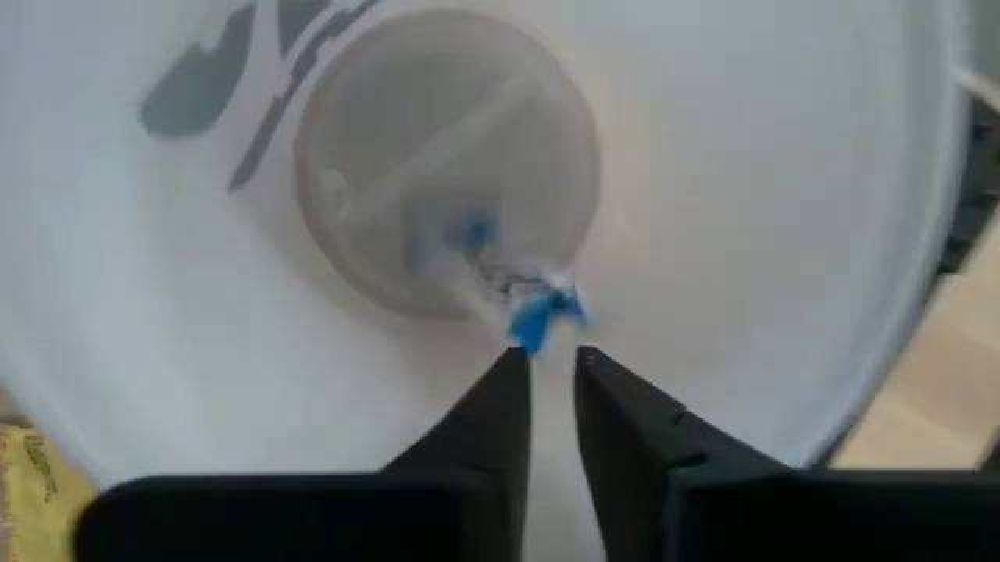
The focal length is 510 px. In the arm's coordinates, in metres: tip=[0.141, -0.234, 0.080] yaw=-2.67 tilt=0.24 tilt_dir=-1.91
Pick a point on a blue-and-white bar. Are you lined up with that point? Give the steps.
Blue-and-white bar: at (516, 297)
Going straight down, the gripper lands at: (498, 286)
Error right in the picture ~ 0.007 m
Error up in the picture ~ -0.005 m
Picture right, in the arm's axes = (cos(yaw), sin(yaw)) = (cos(-2.67), sin(-2.67)) = (-0.891, -0.454)
Picture up, in the arm's axes = (-sin(yaw), cos(yaw)) = (0.454, -0.891)
Move = error right * picture right + error up * picture up = 0.007 * (-0.891, -0.454) + (-0.005) * (0.454, -0.891) = (-0.009, 0.001) m
New position = tip + move = (0.141, -0.234) + (-0.009, 0.001) = (0.132, -0.233) m
Distance to move = sqrt((-0.009)**2 + 0.001**2) = 0.009 m
Lined up (within 0.02 m)? 0.009 < 0.02, so yes
